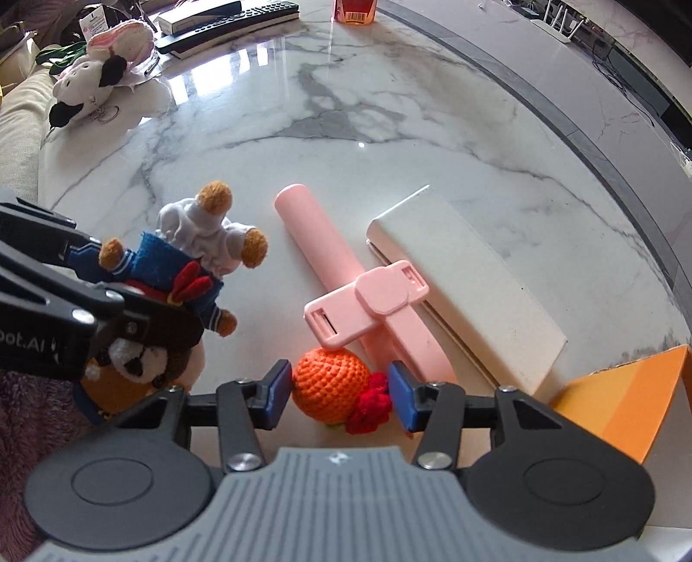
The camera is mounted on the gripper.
is the point at 302,120 nearer to camera compared to the point at 448,227
Reply YES or NO.
Answer:
NO
Taking depth into account, what's the distance between the point at 291,263 and the point at 131,192? Report lengths in centimeters. Tell me briefly.
Answer:
It comes to 18.4 cm.
Estimate the true distance between the point at 448,227 and the point at 302,120. Report lengths in centimeters. Tell me briefly.
Answer:
It comes to 18.1 cm.
